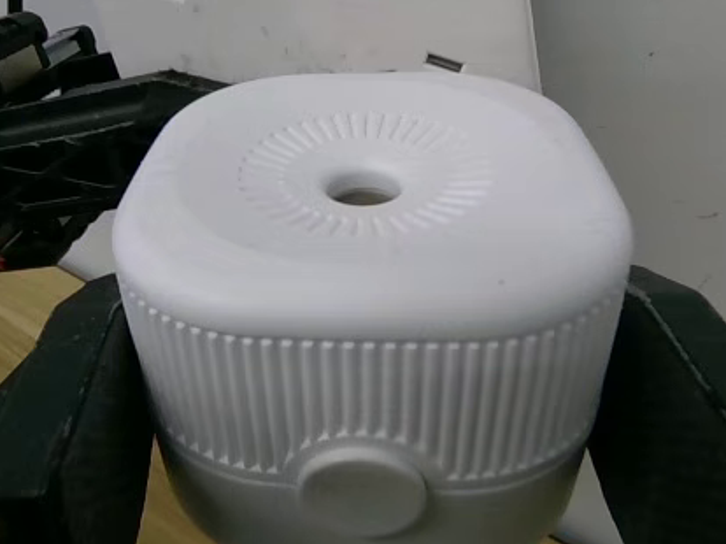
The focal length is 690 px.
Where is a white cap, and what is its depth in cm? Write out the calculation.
Pixel: (374, 265)
Opposite edges: (130, 323), (614, 323)
Size in pixels = 614 - 130 = 484 px
True size ≈ 4.9 cm
Depth = focal length × true size / size in pixels = 690 × 4.9 / 484 = 7.0 cm
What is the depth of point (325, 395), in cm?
6.5
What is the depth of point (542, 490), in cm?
7.3
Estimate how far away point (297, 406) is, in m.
0.065
